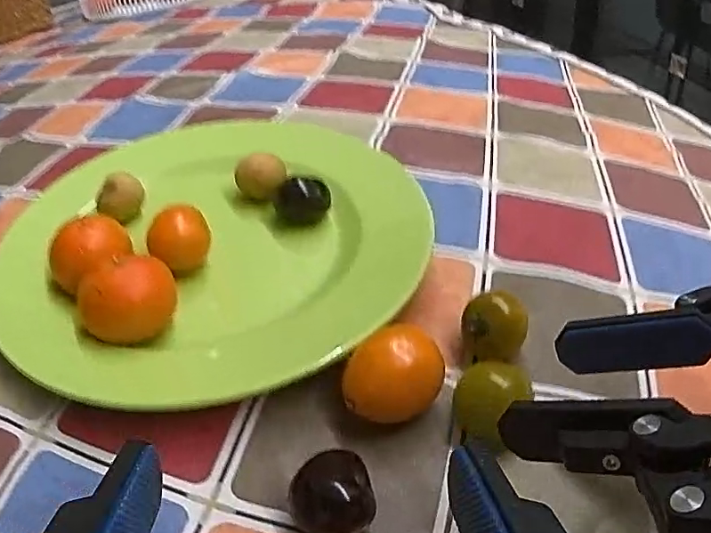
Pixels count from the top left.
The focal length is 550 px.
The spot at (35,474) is 0 millimeters above the table.
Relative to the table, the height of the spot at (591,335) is 45 millimeters.
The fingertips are 50 millimeters off the table.
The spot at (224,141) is 17 millimeters above the table.
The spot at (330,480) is 23 millimeters above the table.
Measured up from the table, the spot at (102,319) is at 28 millimeters.
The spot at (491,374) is 23 millimeters above the table.
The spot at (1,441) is 0 millimeters above the table.
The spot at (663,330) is 59 millimeters above the table.
